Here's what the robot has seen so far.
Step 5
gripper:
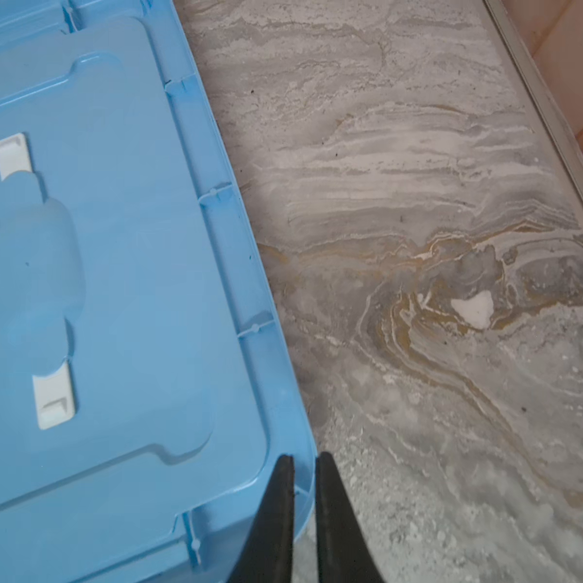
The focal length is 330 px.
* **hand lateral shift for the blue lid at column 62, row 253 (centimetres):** 13 left
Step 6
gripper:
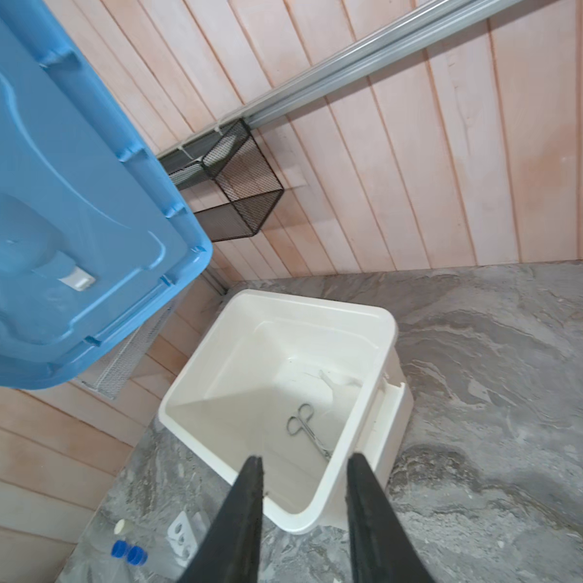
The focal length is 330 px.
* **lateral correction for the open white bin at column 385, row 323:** right
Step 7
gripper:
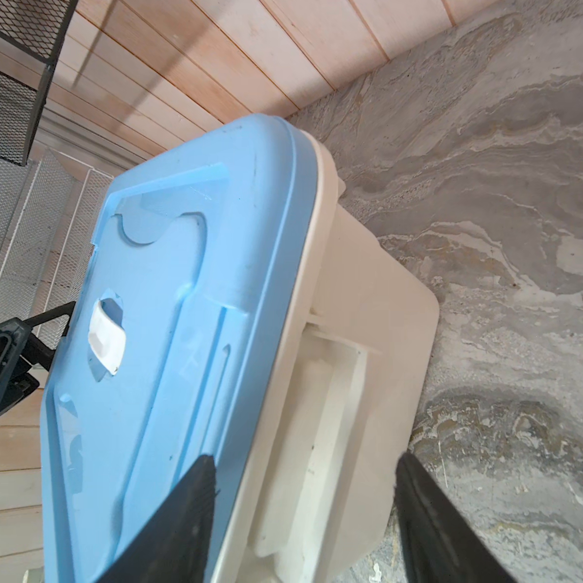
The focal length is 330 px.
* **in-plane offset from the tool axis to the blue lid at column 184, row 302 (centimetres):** 5 left, 2 up
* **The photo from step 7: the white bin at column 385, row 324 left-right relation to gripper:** right
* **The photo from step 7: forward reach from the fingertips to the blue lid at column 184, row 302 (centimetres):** 6
